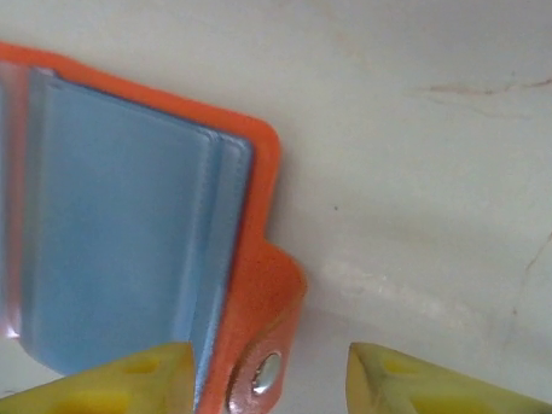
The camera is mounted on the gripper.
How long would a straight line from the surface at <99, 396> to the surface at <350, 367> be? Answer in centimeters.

Roughly 4.6 cm.

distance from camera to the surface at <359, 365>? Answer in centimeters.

Maybe 8.3 cm.

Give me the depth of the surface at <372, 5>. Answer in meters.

It's 0.107 m away.

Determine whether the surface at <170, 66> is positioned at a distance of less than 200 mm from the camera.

yes

